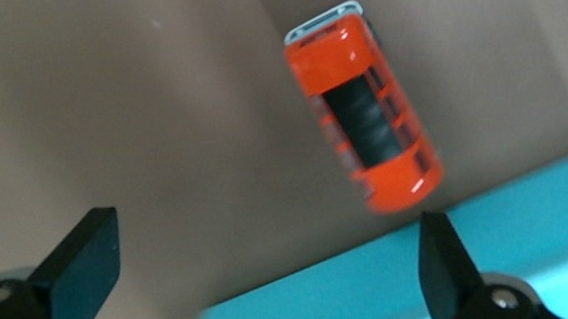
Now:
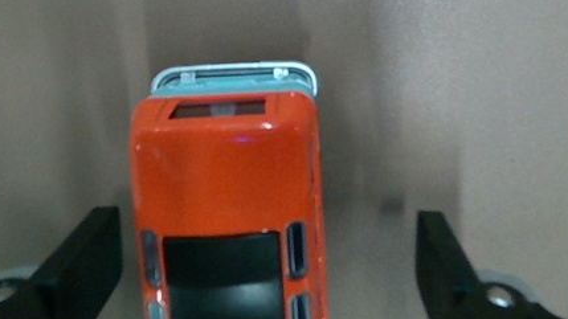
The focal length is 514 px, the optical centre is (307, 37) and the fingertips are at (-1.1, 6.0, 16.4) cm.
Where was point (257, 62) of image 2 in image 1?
[328, 10]
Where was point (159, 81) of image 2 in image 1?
[288, 38]
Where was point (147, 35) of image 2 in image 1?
[271, 21]
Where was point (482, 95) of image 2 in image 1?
out of view
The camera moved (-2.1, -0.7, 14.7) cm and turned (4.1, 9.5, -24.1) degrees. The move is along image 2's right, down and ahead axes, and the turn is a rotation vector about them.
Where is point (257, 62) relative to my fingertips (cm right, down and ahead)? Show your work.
Same point in image 1: (328, 10)
Lens distortion: small
Corrected for the turn = (328, 10) rotated by (-4.1, -9.5, 24.1) degrees = (247, 39)
Parallax in y = 39 − 62 = -23 px
Pixels from centre = 39 − 37 = 2 px
Depth = (focal length × move down − pixels from centre × move ahead) / parallax = (514 × (-0.7) − 2 × 14.7) / (-23) = (-359.8 − 29.4) / (-23) = -389.2 / (-23) = 16.9 cm
Right of the camera = (x − centre x) × depth / focal length = (257 − 307) × 16.9 / 514 = -1.6 cm
Down from the camera = (y − centre y) × depth / focal length = (62 − 37) × 16.9 / 514 = 0.8 cm
Offset = (right, down, depth) − fingertips = (-1.6, 0.8, 16.9) − (-1.1, 6.0, 16.4) = (-0.5, -5.2, 0.5) cm
Between the fingers? no
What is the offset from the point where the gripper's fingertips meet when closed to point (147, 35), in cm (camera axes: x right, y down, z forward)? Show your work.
Same point in image 1: (271, 21)
Lens distortion: small
Corrected for the turn = (271, 21) rotated by (-4.1, -9.5, 24.1) degrees = (188, 25)
Parallax in x = 188 − 147 = 41 px
Pixels from centre = 188 − 307 = -119 px
Depth = (focal length × move right − pixels from centre × move ahead) / parallax = (514 × (-2.1) − (-119) × 14.7) / 41 = (-1079.4 − (-1749.3)) / 41 = 669.9 / 41 = 16.3 cm
Right of the camera = (x − centre x) × depth / focal length = (147 − 307) × 16.3 / 514 = -5.1 cm
Down from the camera = (y − centre y) × depth / focal length = (35 − 37) × 16.3 / 514 = -0.1 cm
Offset = (right, down, depth) − fingertips = (-5.1, -0.1, 16.3) − (-1.1, 6.0, 16.4) = (-4.0, -6.1, -0.1) cm
Between the fingers? no
